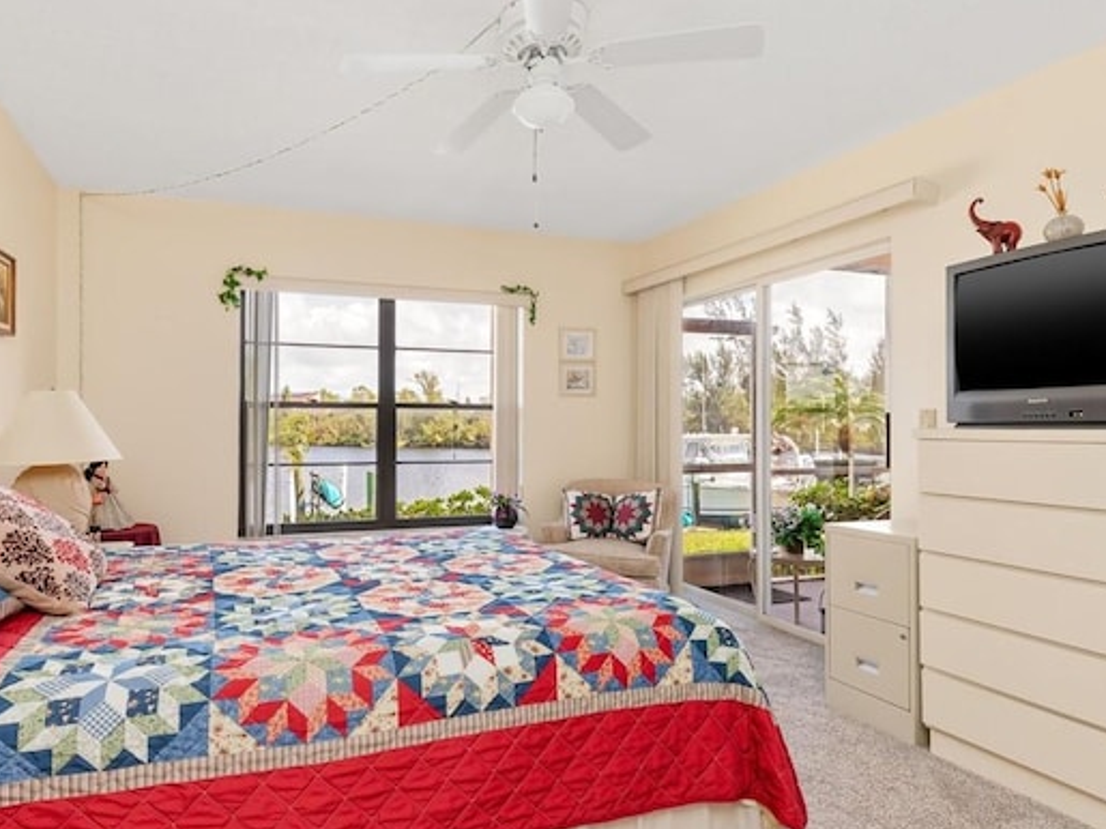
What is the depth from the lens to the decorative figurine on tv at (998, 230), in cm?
269.1
